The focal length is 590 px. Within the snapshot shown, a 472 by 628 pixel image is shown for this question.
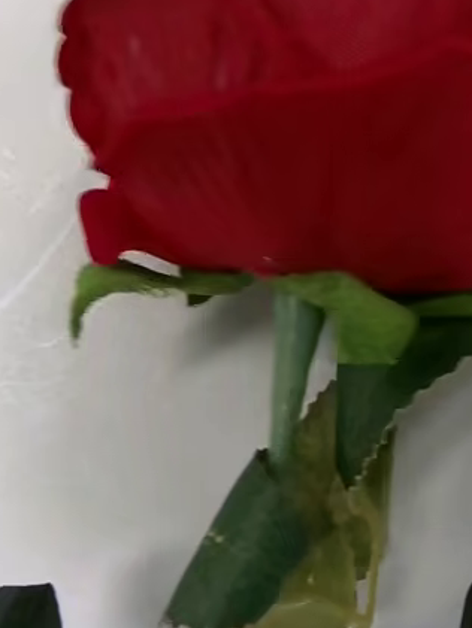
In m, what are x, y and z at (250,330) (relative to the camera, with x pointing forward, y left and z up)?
(0.123, -0.003, -0.003)

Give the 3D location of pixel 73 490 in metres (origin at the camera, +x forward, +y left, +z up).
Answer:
(0.126, 0.034, -0.038)

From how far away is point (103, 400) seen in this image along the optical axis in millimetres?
126

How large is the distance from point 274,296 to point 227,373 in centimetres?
1.9

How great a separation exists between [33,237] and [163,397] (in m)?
0.04

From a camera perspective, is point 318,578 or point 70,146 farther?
point 70,146

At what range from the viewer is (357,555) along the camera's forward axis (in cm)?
11.2

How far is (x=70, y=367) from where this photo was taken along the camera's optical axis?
127 millimetres

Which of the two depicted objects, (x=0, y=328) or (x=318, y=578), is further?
(x=0, y=328)

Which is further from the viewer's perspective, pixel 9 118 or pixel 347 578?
pixel 9 118

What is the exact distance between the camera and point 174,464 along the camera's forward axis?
12.4cm

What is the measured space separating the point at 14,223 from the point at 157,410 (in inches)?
2.02

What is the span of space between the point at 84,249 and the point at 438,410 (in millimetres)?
82

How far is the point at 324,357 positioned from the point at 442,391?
25 mm

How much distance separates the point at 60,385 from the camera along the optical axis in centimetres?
12.7

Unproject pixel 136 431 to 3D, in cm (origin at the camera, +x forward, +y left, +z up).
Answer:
(12.5, 2.1, -2.5)

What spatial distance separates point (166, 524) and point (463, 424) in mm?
65

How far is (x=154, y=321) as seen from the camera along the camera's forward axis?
0.12 m

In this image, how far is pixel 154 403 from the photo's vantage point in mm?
125

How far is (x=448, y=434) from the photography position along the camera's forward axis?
11.8 cm

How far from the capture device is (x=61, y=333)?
127mm
